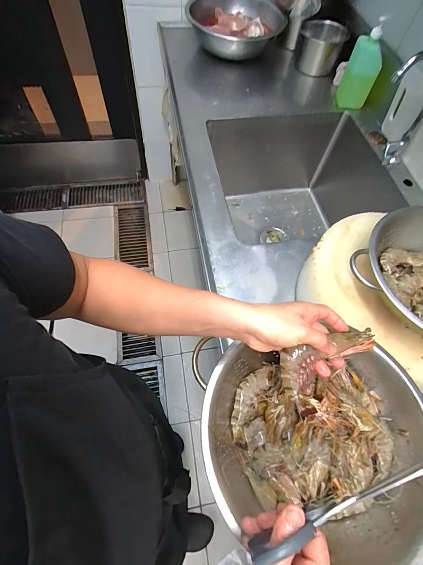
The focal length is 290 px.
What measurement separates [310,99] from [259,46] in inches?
10.54

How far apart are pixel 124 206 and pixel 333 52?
4.210 feet

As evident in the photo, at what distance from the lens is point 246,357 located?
0.474 metres

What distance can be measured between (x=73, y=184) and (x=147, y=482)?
192.2 cm

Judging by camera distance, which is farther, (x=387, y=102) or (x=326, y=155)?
(x=326, y=155)

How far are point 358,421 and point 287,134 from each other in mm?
963

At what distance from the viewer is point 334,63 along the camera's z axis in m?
1.018

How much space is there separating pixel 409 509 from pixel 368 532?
0.208 feet

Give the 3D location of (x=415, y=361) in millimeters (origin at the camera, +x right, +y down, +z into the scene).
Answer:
(342, 132, 477)

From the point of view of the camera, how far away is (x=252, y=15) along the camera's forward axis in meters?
1.094

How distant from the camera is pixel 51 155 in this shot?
1.636 m

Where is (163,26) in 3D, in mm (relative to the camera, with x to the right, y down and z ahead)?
(-190, -1019, 1137)

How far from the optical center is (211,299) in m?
0.359

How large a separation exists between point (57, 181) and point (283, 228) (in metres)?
1.444

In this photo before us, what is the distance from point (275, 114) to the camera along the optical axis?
3.135ft

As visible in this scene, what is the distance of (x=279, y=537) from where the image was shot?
24.7 cm

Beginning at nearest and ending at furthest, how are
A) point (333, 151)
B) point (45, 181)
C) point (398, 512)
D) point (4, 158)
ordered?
point (398, 512)
point (333, 151)
point (4, 158)
point (45, 181)

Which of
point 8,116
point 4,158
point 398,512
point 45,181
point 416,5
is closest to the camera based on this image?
point 398,512

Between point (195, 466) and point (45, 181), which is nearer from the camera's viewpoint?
point (195, 466)

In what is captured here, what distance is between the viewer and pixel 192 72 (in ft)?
3.554

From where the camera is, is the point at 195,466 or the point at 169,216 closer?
the point at 195,466

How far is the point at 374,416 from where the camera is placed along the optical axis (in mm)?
457

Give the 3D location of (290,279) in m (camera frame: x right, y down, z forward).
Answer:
(0.181, -0.008, 0.651)
